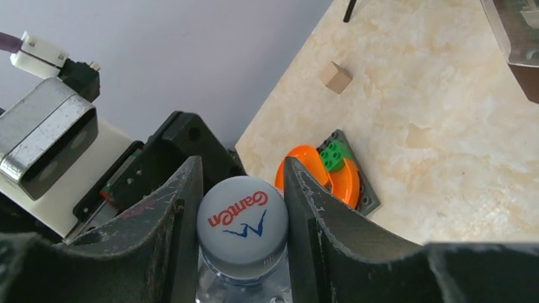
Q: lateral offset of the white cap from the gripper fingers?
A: 1 millimetre to the left
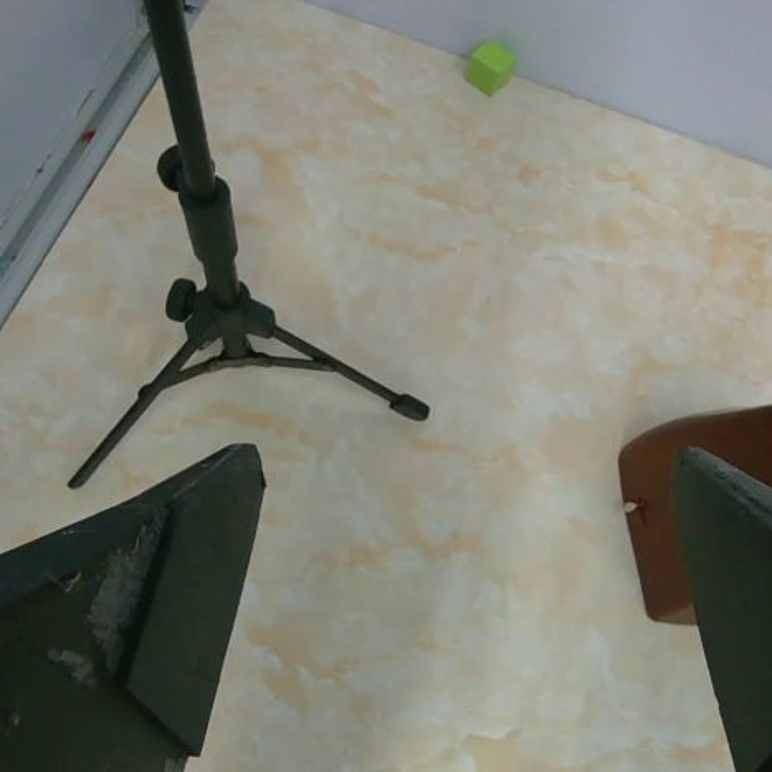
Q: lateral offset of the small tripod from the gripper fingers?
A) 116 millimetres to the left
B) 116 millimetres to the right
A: A) 116 millimetres to the left
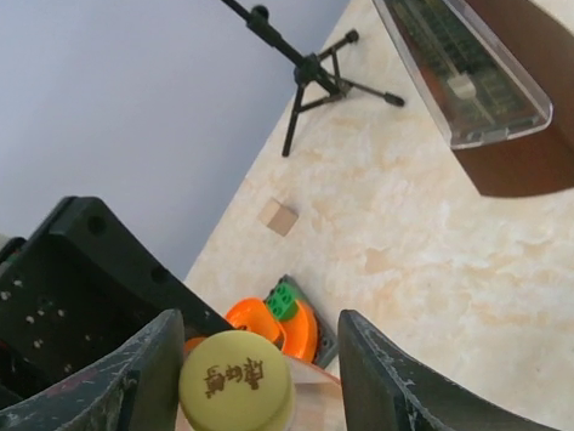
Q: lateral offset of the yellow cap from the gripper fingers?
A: 6 millimetres to the left
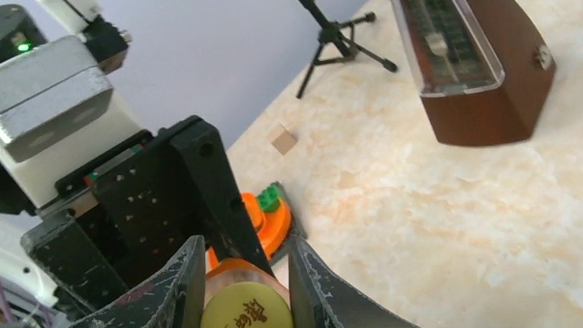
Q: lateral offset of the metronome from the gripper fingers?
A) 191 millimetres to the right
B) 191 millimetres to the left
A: A) 191 millimetres to the right
